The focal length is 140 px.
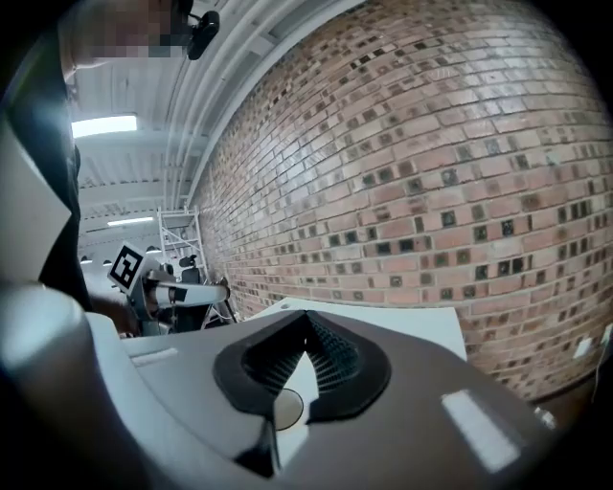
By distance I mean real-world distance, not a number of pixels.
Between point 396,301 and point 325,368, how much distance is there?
0.513m

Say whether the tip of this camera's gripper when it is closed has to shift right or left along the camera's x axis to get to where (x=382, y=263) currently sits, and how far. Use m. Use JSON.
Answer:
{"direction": "right", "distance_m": 0.274}

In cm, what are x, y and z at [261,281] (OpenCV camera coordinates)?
(-33.9, 30.0, 101.3)

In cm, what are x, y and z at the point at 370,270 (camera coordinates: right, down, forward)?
(23.5, 11.0, 51.2)

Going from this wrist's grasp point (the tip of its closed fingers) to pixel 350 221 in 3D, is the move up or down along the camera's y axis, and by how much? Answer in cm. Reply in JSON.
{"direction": "up", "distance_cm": 12.7}

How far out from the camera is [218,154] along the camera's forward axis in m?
1.277

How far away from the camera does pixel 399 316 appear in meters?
0.413

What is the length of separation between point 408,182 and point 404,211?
0.096 meters

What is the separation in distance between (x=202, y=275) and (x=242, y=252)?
5.276 feet

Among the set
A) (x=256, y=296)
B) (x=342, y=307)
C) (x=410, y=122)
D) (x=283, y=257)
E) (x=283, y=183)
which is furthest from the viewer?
(x=256, y=296)

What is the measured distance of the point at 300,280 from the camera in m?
0.752

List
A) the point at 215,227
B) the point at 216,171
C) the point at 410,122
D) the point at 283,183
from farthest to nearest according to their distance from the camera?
the point at 215,227 > the point at 216,171 > the point at 283,183 > the point at 410,122

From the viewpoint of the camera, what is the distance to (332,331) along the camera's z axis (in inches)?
2.95

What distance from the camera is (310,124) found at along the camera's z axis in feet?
1.858

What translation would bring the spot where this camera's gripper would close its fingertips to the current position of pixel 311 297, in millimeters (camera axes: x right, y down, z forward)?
(29, 237, 611)

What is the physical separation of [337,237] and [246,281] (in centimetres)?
94.8

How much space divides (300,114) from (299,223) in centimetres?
56.1

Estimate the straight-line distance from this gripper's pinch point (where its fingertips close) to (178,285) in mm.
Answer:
176

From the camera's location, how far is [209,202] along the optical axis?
159.7cm

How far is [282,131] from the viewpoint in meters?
0.680

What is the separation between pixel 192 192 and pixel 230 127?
6.707 feet

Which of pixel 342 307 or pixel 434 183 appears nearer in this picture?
pixel 434 183

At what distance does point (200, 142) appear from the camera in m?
1.560

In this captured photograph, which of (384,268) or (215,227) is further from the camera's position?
(215,227)

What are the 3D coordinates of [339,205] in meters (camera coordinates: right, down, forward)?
(0.126, -0.140, 0.552)

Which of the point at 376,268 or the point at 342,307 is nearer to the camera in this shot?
the point at 376,268

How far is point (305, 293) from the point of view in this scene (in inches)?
29.28
